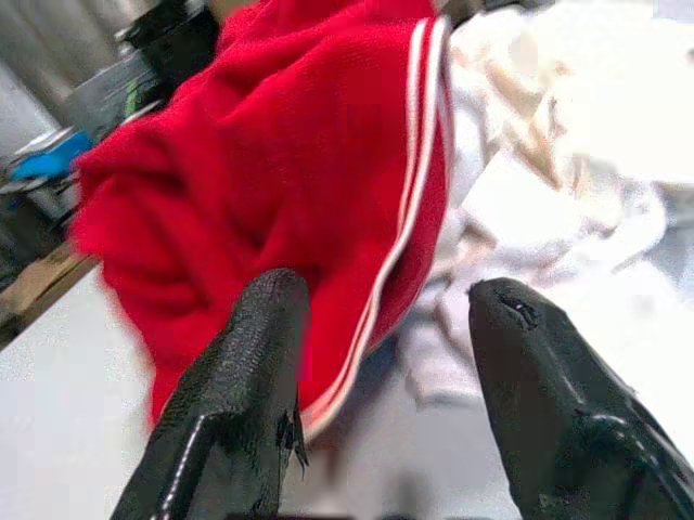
Could you tell me how far apart the spot at x=290, y=206 and the spot at x=413, y=52 really are?
A. 103 mm
B. 65 mm
C. 41 mm
B
Could you tell me how far apart the spot at x=601, y=41 and the spot at x=619, y=24 really are?
A. 21 mm
B. 51 mm
C. 33 mm
C
Could you tell me how far apart the spot at x=466, y=191 and the spot at x=163, y=183 really are?
A. 83 mm
B. 154 mm
B
